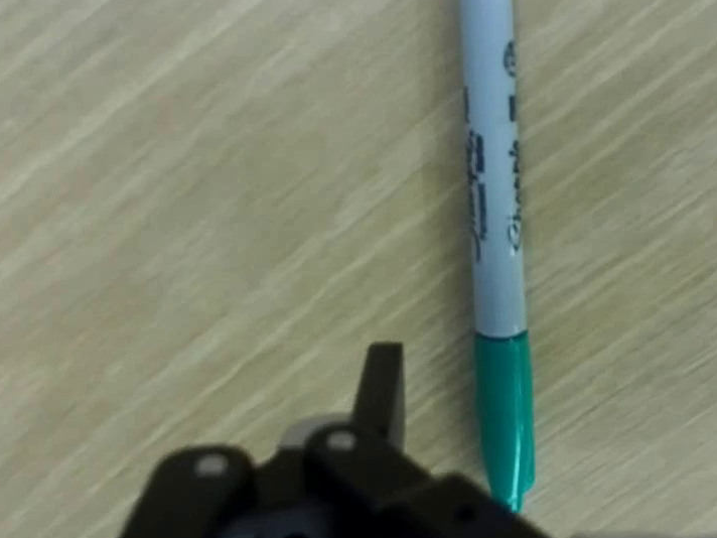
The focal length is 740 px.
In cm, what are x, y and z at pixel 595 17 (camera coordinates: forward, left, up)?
(15.7, -5.2, 5.5)

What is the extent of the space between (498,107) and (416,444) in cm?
9.0

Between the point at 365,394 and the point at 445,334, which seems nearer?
the point at 365,394

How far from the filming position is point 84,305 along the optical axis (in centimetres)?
18.3

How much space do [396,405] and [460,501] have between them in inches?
1.72

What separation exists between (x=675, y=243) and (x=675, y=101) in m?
0.034

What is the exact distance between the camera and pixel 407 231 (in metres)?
0.174

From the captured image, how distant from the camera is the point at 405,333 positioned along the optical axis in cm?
18.3

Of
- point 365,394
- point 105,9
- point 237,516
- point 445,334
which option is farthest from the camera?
point 445,334

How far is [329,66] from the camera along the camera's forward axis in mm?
163

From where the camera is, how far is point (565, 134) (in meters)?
0.166

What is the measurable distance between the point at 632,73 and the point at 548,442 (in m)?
0.097

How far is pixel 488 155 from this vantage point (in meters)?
0.155

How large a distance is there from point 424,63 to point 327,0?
2.4 cm

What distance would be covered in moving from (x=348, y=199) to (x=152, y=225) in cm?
4.5

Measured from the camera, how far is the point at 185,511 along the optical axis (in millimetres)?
102

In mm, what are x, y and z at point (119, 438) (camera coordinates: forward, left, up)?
(195, 59, -43)

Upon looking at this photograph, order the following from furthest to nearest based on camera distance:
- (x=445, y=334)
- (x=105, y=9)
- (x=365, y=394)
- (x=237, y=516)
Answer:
(x=445, y=334), (x=105, y=9), (x=365, y=394), (x=237, y=516)

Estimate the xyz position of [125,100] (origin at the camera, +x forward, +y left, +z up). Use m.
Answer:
(0.167, 0.049, 0.036)

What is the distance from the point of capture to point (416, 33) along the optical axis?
0.524 feet

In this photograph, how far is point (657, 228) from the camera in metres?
0.172

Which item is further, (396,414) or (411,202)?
(411,202)

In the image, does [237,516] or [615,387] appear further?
[615,387]
